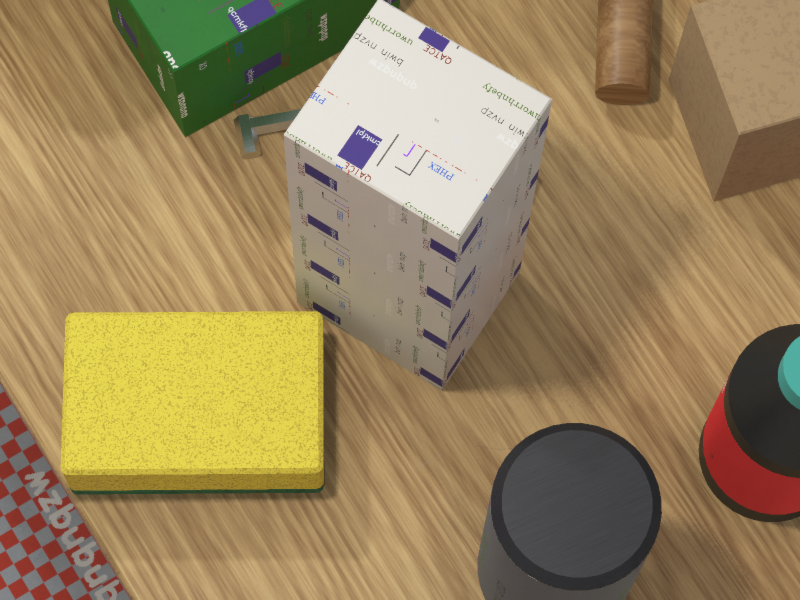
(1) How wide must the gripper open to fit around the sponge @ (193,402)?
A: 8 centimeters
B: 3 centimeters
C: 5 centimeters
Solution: A
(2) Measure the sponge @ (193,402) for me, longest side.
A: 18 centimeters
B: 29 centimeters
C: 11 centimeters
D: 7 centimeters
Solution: C
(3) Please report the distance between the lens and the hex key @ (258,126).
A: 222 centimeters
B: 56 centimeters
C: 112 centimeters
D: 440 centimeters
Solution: C
